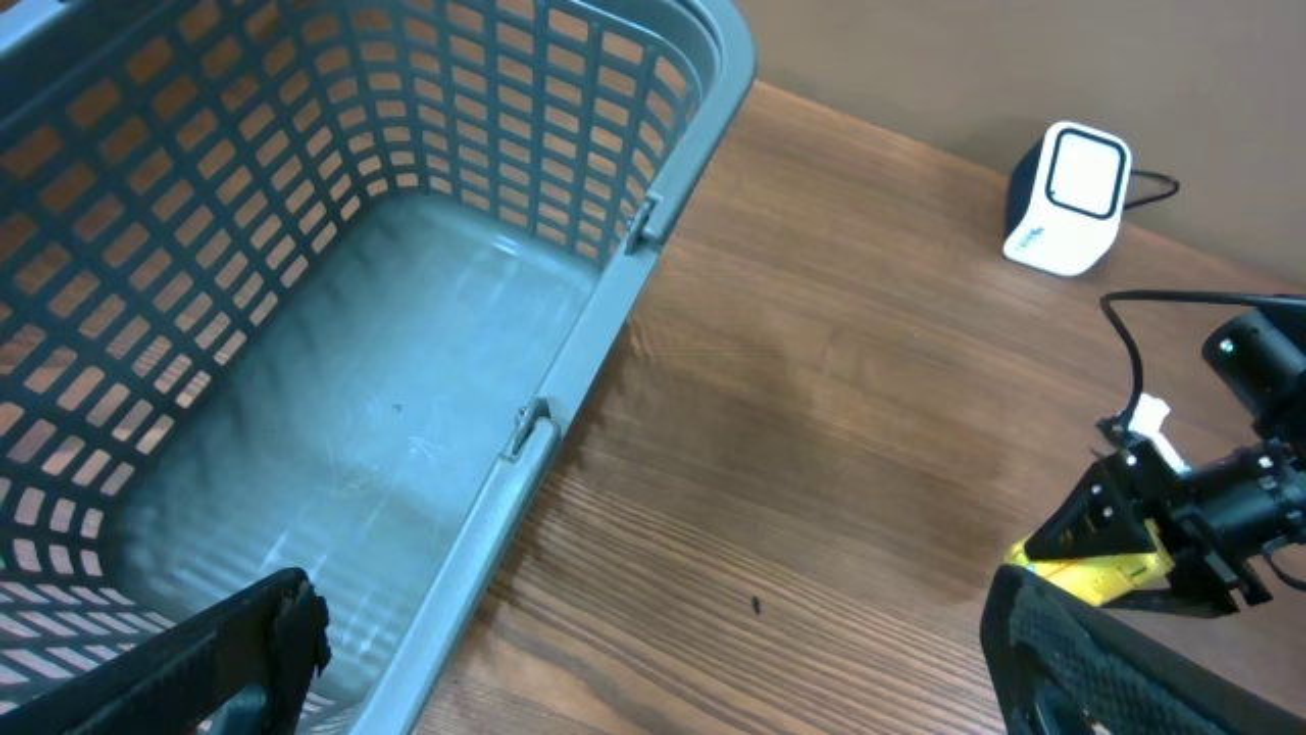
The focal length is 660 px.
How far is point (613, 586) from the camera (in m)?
0.479
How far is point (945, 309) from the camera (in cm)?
63.4
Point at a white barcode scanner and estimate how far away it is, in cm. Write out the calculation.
Pixel: (1068, 186)
Opposite edges: (1049, 273), (1082, 125)
Span in the image = sqrt((1082 - 1049)^2 + (273 - 125)^2) = 152 px
Physical span: about 14.4 cm
Depth = focal length * physical span / span in the image = 660 * 14.4 / 152 = 62.5 cm
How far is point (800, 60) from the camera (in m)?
0.718
